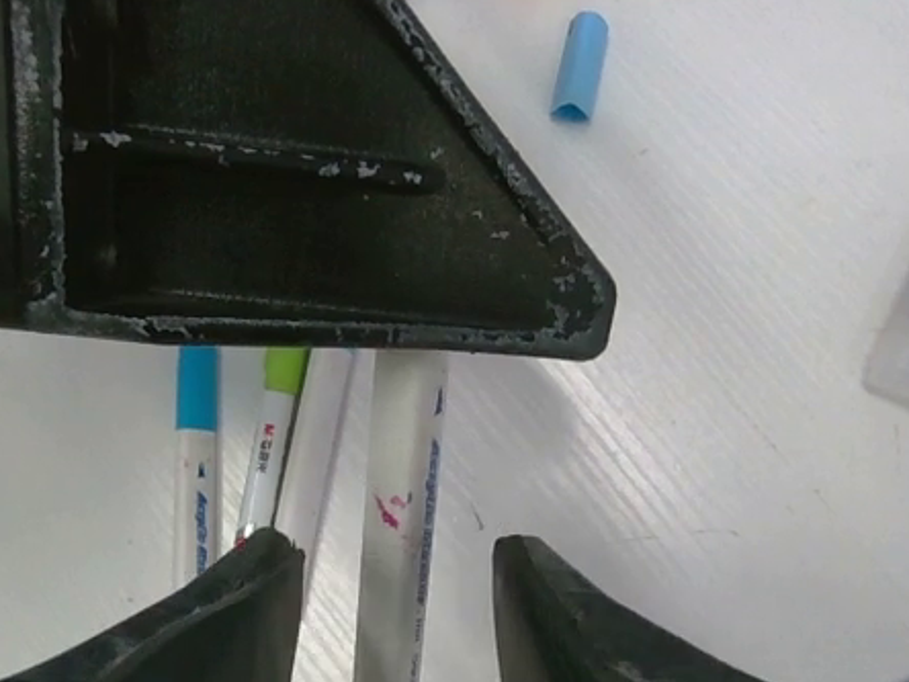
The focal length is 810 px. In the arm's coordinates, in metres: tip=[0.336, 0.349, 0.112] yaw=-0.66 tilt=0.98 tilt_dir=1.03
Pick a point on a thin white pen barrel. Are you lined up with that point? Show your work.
Thin white pen barrel: pixel (408, 480)
Going straight down, the gripper lands at: (394, 551)
Offset right in the picture ~ 0.006 m
Offset up in the picture ~ 0.011 m
Picture right, in the arm's axes = (cos(yaw), sin(yaw)) = (cos(-0.66), sin(-0.66)) = (0.790, -0.613)
Picture up, in the arm's axes = (-sin(yaw), cos(yaw)) = (0.613, 0.790)
Move = offset right * picture right + offset up * picture up = 0.006 * (0.790, -0.613) + 0.011 * (0.613, 0.790) = (0.011, 0.005) m
New position = tip + move = (0.336, 0.349) + (0.011, 0.005) = (0.347, 0.354) m
Length of the move = sqrt(0.011**2 + 0.005**2) = 0.012 m
Lined up (within 0.02 m)? 0.012 < 0.02, so yes
